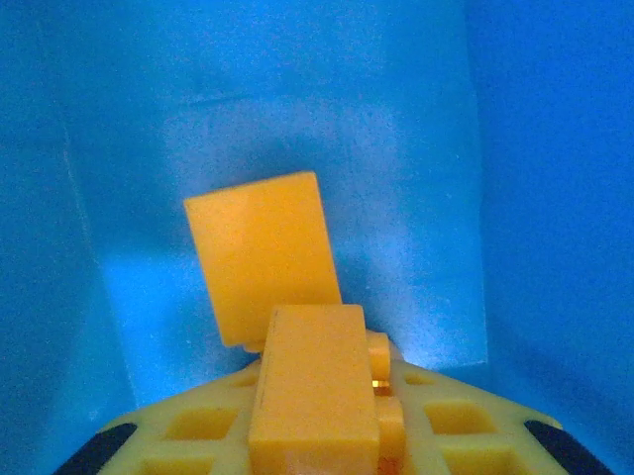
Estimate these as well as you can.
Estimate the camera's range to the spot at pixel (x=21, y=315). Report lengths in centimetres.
Approximately 9.3 cm.
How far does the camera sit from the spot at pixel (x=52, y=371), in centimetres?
I'd say 9.9 cm.
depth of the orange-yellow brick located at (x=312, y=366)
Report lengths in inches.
I'd estimate 2.7 in.
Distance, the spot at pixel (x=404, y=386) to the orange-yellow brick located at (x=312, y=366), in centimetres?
Roughly 2.0 cm in a straight line.
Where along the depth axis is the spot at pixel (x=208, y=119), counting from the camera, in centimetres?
The spot at pixel (x=208, y=119) sits about 11.9 cm away.
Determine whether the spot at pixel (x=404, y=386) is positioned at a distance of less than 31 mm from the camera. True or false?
false
